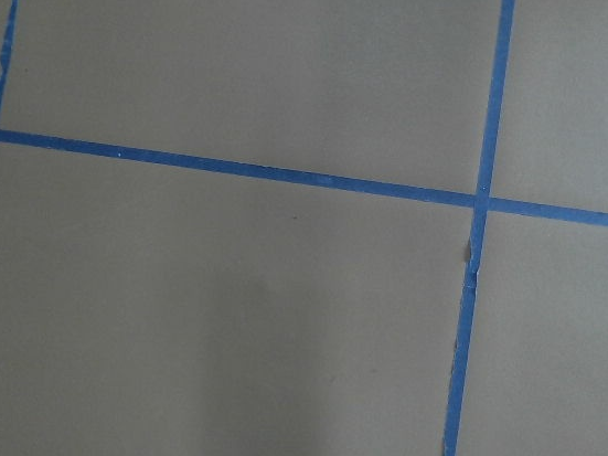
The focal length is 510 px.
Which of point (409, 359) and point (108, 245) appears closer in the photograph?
point (409, 359)

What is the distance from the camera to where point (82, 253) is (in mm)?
410

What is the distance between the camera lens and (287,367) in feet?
1.276

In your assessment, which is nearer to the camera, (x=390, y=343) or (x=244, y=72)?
(x=390, y=343)

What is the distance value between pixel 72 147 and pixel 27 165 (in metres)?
0.040

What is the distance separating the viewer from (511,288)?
38.1 cm

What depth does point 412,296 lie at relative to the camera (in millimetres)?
386

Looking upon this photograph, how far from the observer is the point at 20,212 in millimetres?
417

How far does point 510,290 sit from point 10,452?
0.406 metres

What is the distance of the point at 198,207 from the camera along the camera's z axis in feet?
1.332

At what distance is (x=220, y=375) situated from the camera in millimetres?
393

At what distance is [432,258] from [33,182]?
324 millimetres

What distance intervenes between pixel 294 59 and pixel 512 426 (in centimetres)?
32.7

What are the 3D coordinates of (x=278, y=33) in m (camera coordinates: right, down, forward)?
(-0.020, -0.156, 0.413)

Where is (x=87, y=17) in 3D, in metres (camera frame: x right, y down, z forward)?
(-0.179, -0.175, 0.428)

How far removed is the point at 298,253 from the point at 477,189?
146mm

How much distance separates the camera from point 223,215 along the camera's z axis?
15.89 inches

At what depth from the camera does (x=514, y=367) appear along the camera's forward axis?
376 mm

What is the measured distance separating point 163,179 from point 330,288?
0.520ft

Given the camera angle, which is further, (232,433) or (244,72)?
(244,72)

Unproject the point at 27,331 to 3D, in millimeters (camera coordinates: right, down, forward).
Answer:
(-220, 82, 407)
